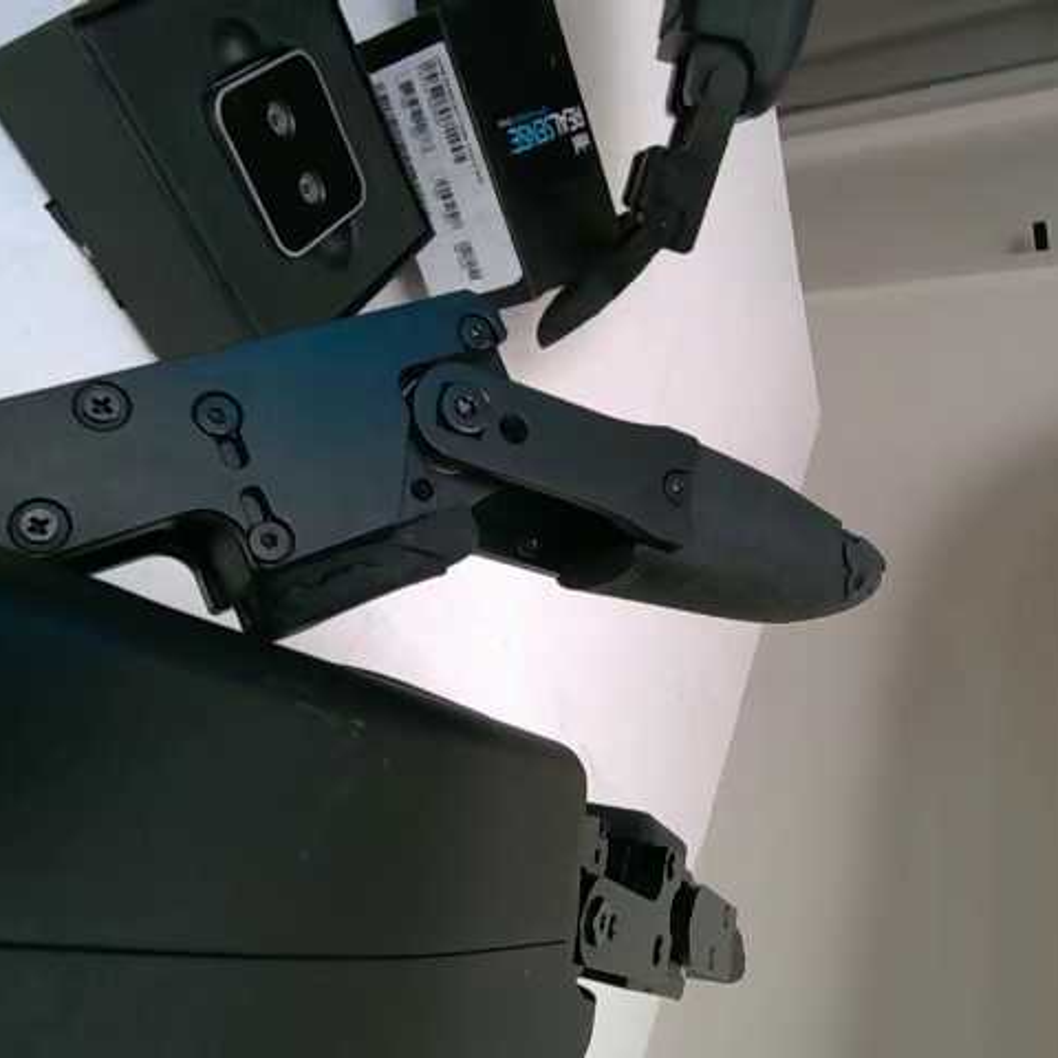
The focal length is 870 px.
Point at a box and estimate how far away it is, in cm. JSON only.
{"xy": [206, 137], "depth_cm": 19.8}
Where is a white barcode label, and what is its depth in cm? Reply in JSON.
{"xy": [470, 254], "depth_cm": 32.0}
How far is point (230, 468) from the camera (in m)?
0.077
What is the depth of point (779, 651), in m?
1.007
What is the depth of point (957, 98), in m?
1.450
